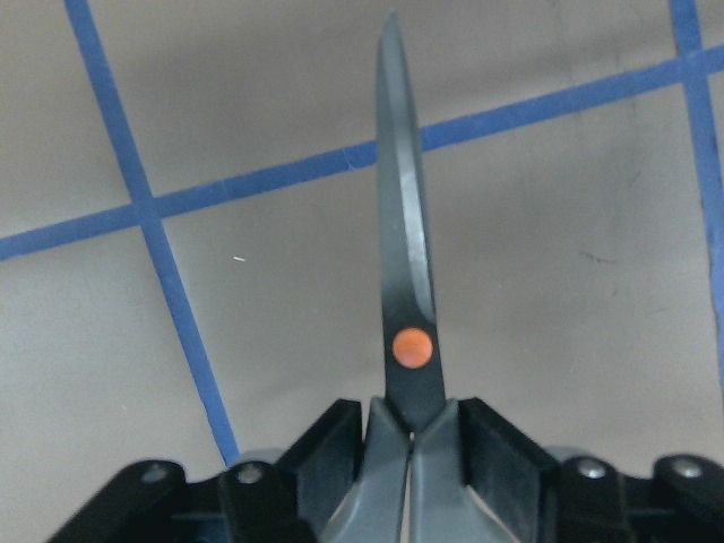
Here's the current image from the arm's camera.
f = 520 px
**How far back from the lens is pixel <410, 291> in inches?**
5.1 inches, roughly.

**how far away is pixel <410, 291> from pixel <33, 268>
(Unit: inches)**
Around 7.8 inches.

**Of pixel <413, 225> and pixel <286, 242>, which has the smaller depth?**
Pixel <413, 225>.

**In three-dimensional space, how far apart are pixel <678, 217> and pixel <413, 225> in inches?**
6.2 inches

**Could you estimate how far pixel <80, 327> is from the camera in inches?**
Close to 9.6 inches.

